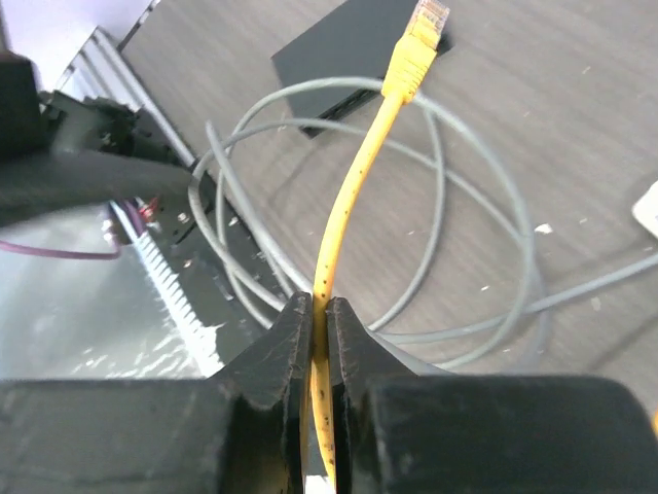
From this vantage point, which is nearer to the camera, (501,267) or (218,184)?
(501,267)

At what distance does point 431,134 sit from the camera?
1.283 feet

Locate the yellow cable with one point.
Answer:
[351,196]

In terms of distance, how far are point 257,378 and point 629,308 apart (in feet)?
1.034

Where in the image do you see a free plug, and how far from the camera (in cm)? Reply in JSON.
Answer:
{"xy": [417, 37], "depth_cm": 14.7}

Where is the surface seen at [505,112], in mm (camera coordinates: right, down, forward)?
(147, -112, 369)

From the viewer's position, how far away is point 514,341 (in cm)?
33.2

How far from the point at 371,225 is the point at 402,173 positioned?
0.179ft

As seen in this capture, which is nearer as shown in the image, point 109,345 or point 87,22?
point 109,345

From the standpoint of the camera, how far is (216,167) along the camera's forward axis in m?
0.506

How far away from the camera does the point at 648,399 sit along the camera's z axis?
288 millimetres

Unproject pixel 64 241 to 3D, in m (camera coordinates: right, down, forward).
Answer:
(-0.361, -0.008, 0.602)

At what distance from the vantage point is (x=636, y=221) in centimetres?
31.1

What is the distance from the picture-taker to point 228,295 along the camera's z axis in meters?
0.458

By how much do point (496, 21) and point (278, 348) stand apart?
15.72 inches

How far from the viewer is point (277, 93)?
0.445 m

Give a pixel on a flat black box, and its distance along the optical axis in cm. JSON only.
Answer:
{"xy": [361, 50], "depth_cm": 42.0}

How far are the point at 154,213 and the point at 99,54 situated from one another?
30.7 centimetres

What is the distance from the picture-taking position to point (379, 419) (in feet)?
0.107

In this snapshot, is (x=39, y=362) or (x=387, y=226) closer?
(x=387, y=226)
